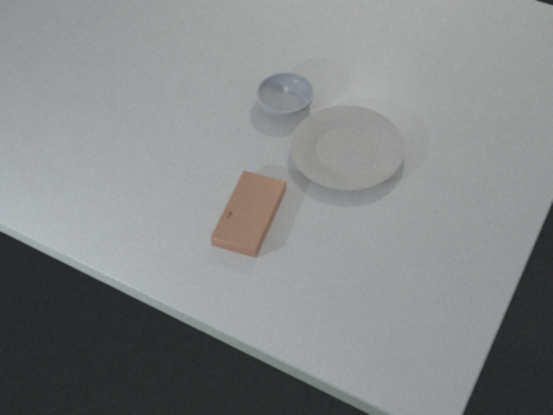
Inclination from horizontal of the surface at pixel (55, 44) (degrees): 0 degrees
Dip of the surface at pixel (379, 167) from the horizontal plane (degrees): 20 degrees
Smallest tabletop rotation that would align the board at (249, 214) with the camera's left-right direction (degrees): 70 degrees
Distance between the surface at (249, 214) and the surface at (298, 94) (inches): 10 in
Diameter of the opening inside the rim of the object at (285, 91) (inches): 3 in
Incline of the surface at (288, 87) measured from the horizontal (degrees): 33 degrees
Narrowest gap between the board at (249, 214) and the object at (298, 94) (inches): 5 in
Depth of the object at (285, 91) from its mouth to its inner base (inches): 1 in
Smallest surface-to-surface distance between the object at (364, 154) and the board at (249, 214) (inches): 1 in
